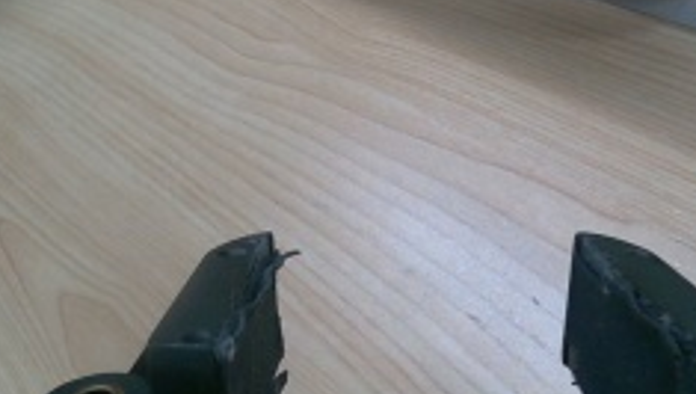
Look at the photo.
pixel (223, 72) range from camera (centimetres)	27
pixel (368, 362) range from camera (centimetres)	18
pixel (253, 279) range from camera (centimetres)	9
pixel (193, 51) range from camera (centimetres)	29
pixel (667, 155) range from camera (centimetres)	18
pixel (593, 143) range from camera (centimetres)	19
